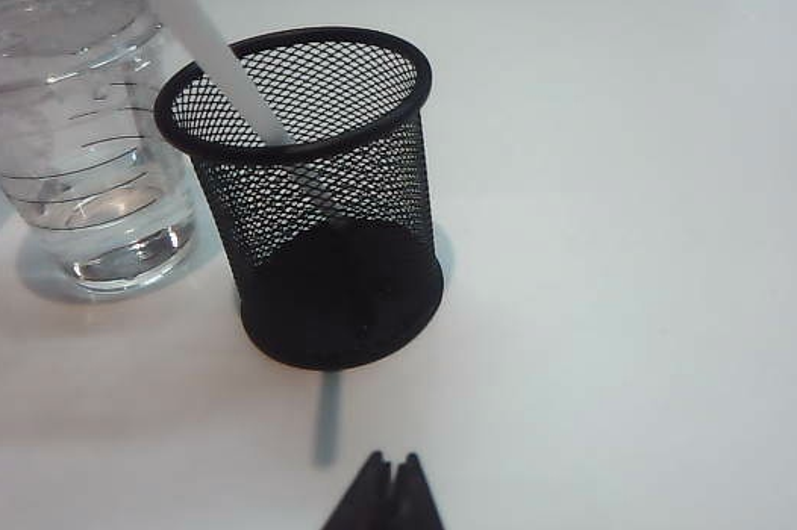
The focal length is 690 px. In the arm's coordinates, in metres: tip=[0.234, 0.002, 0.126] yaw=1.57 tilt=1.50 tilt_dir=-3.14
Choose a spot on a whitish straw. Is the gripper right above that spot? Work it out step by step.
Whitish straw: pixel (179, 20)
Spot straight below the gripper: below the image
Gap right in the image: about -0.047 m
Gap up in the image: about 0.077 m
Image right, in the arm's axes = (cos(yaw), sin(yaw)) = (cos(1.57), sin(1.57)) = (0.001, 1.000)
Image up, in the arm's axes = (-sin(yaw), cos(yaw)) = (-1.000, 0.001)
Move = gap right * image right + gap up * image up = -0.047 * (0.001, 1.000) + 0.077 * (-1.000, 0.001) = (-0.077, -0.047) m
Goal = tip + move = (0.234, 0.002) + (-0.077, -0.047) = (0.157, -0.045) m
Length of the move = sqrt((-0.077)^2 + (-0.047)^2) = 0.090 m
Lined up (within 0.02 m)? 0.090 >= 0.02, so no
